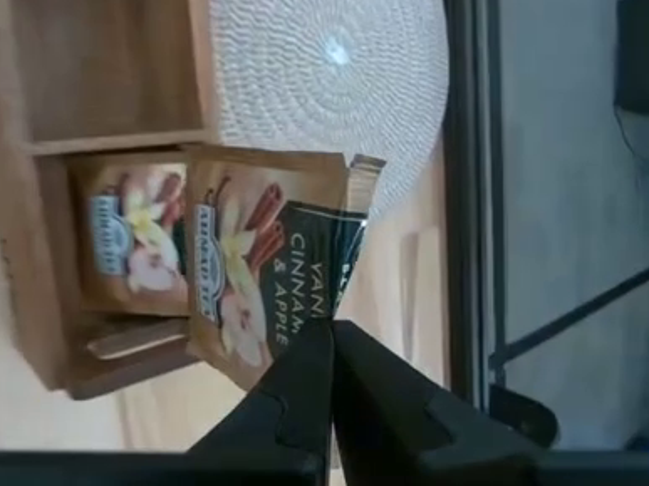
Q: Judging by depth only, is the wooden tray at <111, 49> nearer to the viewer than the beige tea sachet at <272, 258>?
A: no
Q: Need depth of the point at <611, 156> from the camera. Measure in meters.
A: 2.543 meters
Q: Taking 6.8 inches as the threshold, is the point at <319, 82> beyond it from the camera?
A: yes
